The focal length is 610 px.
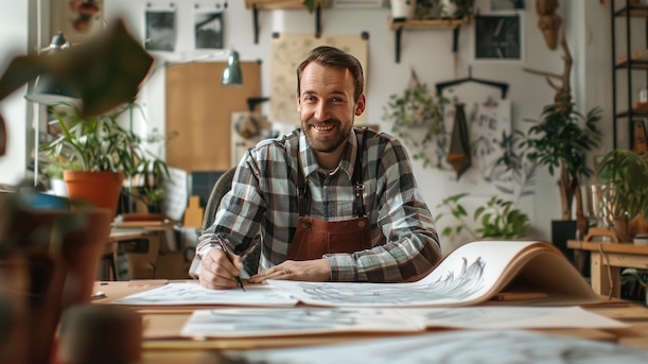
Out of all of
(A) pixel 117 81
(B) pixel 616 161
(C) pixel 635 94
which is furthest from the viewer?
(C) pixel 635 94

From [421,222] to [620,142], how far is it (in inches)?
119

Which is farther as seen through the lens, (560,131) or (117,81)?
(560,131)

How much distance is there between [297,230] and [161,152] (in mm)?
2625

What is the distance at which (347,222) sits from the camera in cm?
157

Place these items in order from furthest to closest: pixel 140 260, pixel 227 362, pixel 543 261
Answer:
pixel 140 260
pixel 543 261
pixel 227 362

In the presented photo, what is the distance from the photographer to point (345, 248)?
1558 mm

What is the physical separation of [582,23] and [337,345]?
4006 millimetres

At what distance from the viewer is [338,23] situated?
4069mm

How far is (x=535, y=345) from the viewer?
0.51m

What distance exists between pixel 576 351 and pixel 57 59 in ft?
1.44

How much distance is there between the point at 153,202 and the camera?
3.82 metres

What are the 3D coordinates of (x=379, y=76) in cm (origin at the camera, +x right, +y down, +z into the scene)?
(37, -70, 406)

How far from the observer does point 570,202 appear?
3.92 m

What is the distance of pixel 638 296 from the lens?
2.91 m

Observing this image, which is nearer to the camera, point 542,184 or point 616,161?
point 616,161

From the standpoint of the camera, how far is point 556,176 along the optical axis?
406 cm

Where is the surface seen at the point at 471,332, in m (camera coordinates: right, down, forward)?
(0.14, 0.14, 0.56)

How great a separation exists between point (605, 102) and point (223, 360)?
13.3ft

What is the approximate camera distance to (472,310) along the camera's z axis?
2.37 feet

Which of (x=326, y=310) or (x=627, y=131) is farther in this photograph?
(x=627, y=131)

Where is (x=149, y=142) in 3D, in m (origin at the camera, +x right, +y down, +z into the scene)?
(-1.14, -0.25, 3.95)

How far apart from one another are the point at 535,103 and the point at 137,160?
2.65m
